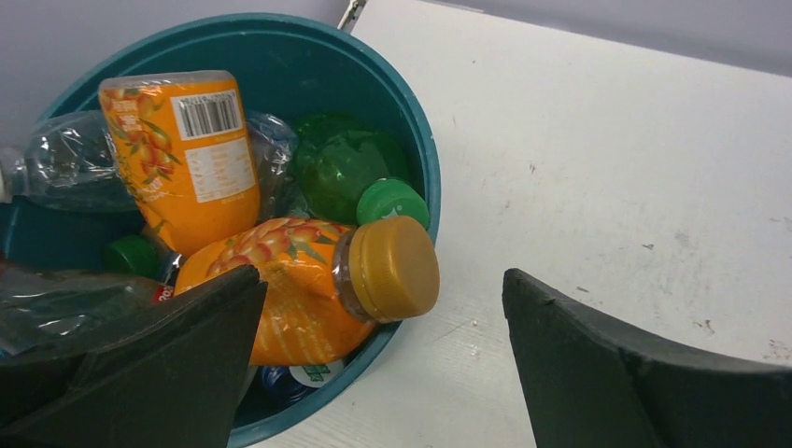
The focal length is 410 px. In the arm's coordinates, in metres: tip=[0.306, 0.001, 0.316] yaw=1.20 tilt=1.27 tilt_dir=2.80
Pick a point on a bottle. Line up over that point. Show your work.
Bottle: pixel (353, 277)
Where the gripper would land: (379, 274)
Error right in the picture ≈ -0.009 m
Error up in the picture ≈ 0.000 m
Picture right, in the arm's axes = (cos(yaw), sin(yaw)) = (cos(1.20), sin(1.20)) = (0.362, 0.932)
Picture up, in the arm's axes = (-sin(yaw), cos(yaw)) = (-0.932, 0.362)
Move = error right × picture right + error up × picture up = -0.009 × (0.362, 0.932) + 0.000 × (-0.932, 0.362) = (-0.003, -0.008) m
Target = tip + move = (0.306, 0.001) + (-0.003, -0.008) = (0.303, -0.007) m
Length of the move = √((-0.003)² + (-0.008)²) = 0.009 m
Lined up before the move (within 0.02 m)? 0.009 < 0.02, so yes
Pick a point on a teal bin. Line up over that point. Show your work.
Teal bin: pixel (306, 70)
Where the gripper would land: (379, 274)
Error right in the picture ≈ -0.059 m
Error up in the picture ≈ 0.157 m
Picture right, in the arm's axes = (cos(yaw), sin(yaw)) = (cos(1.20), sin(1.20)) = (0.362, 0.932)
Picture up, in the arm's axes = (-sin(yaw), cos(yaw)) = (-0.932, 0.362)
Move = error right × picture right + error up × picture up = -0.059 × (0.362, 0.932) + 0.157 × (-0.932, 0.362) = (-0.168, 0.002) m
Target = tip + move = (0.306, 0.001) + (-0.168, 0.002) = (0.138, 0.003) m
Length of the move = √((-0.168)² + 0.002²) = 0.168 m
Lined up before the move (within 0.02 m)? 0.168 ≥ 0.02, so no
